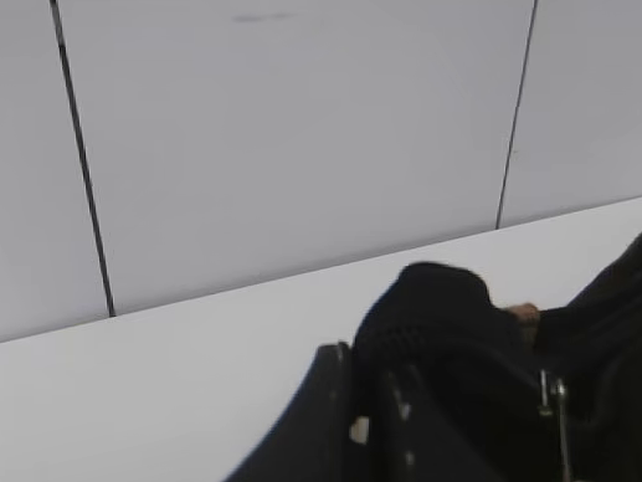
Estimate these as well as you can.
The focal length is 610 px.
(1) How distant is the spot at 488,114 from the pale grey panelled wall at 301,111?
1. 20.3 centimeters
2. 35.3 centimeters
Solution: 1.
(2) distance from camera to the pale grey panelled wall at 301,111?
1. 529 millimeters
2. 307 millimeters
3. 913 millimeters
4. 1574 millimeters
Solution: 1.
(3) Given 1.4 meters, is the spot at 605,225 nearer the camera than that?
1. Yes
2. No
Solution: 1.
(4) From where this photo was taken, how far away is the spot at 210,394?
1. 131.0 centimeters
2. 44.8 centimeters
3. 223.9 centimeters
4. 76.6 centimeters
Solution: 2.
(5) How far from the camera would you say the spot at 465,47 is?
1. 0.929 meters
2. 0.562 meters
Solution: 2.
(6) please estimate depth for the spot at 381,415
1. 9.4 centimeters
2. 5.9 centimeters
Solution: 1.
